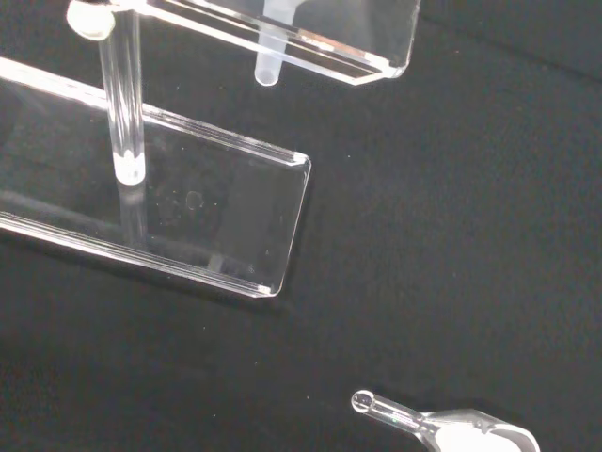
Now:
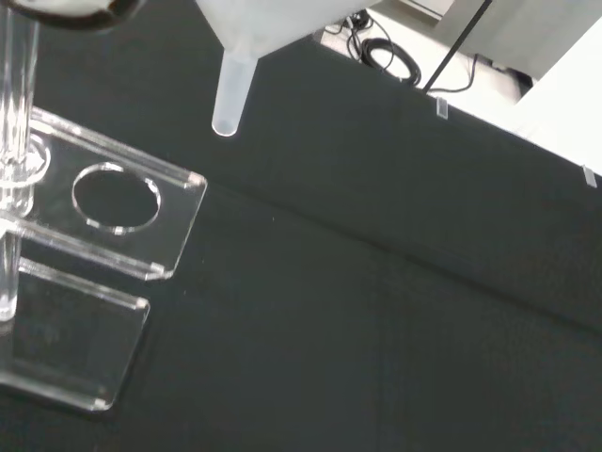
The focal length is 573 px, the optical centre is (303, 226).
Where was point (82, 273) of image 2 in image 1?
[221, 122]
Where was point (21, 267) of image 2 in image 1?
[144, 116]
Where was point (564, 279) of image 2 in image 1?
out of view
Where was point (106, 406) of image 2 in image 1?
[273, 292]
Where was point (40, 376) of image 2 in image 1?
[186, 255]
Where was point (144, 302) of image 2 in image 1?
[303, 158]
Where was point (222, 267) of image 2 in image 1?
[398, 109]
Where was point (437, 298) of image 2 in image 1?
out of view
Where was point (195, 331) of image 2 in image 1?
[372, 195]
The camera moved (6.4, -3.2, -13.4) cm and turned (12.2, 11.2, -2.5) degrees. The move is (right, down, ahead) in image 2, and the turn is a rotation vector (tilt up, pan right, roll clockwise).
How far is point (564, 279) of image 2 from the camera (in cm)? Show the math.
In image 1: out of view, so can't triangulate
Estimated depth ≈ 75.3 cm
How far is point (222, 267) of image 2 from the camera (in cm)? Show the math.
In image 1: (398, 109)
Lens distortion: small
Corrected for the turn = (398, 109) rotated by (-12.2, -11.2, 2.5) degrees = (286, 235)
Parallax in x = 286 - 222 = 64 px
Pixels from centre = 286 - 303 = -17 px
Depth = (focal length × move right - pixels from centre × move ahead) / parallax = (573 × 6.4 - (-17) × (-13.4)) / 64 = (3667.2 - 227.8) / 64 = 3439.4 / 64 = 53.7 cm
